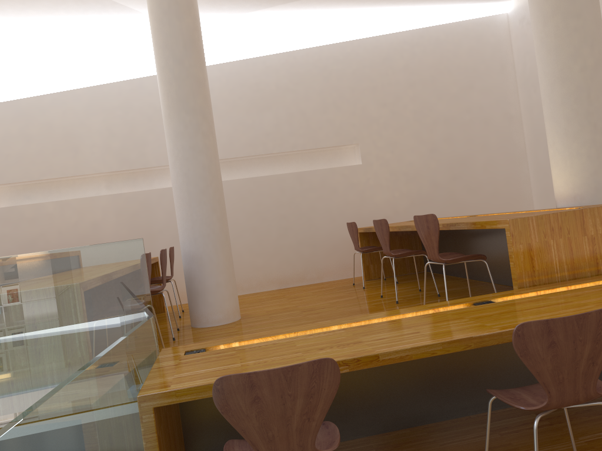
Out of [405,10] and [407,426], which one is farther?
[405,10]

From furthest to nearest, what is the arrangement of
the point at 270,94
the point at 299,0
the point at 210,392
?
the point at 270,94
the point at 299,0
the point at 210,392

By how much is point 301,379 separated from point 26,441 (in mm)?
737

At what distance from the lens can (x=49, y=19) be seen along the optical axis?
5557 mm

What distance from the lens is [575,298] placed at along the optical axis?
237 cm

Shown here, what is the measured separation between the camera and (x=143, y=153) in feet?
20.0

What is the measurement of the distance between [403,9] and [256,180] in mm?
2836

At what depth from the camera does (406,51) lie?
6.61 metres

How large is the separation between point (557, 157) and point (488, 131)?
3343 mm

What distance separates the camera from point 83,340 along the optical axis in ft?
8.03

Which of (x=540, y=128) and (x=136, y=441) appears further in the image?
(x=540, y=128)

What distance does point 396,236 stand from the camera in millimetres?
6001

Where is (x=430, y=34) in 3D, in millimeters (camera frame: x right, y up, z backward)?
(1648, 2437, -6660)

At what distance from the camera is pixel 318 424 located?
1.60 meters

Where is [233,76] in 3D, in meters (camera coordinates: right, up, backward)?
(-0.81, 1.80, -6.27)

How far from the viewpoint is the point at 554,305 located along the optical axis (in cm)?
230

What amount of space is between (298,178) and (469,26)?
300cm

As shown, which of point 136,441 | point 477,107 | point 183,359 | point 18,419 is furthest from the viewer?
point 477,107

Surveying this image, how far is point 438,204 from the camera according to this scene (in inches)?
261

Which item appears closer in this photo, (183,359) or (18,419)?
(18,419)

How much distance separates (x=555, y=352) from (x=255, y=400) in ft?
3.22

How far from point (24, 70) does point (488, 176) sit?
5773 mm

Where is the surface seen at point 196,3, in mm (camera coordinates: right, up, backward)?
(-899, 1900, -4464)
